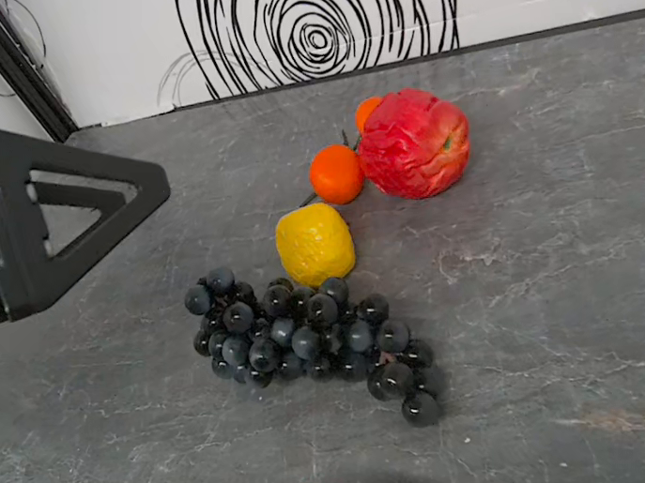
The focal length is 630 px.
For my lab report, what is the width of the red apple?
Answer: My estimate is 7.4 centimetres.
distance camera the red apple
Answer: Roughly 41.8 centimetres.
